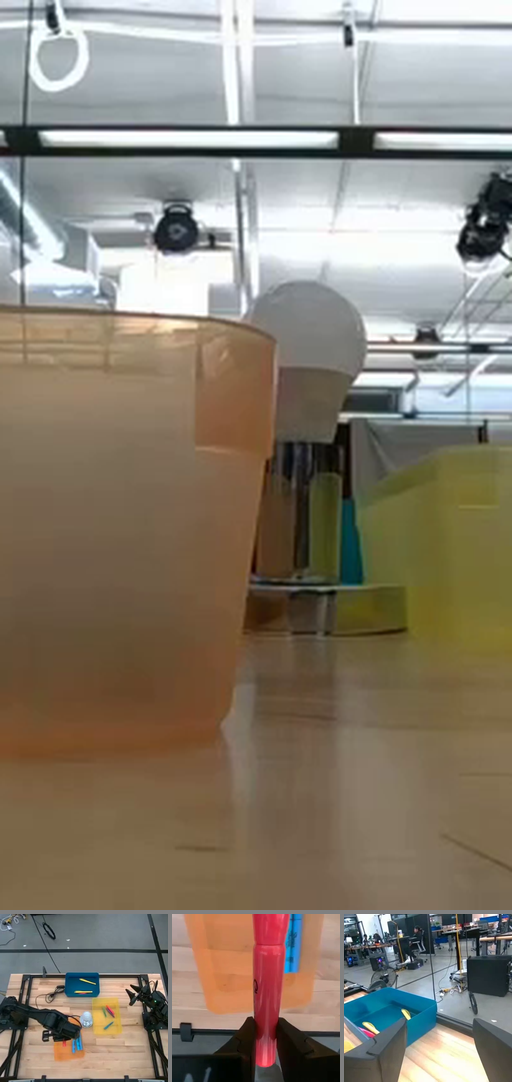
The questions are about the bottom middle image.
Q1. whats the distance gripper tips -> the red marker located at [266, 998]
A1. ~32 millimetres

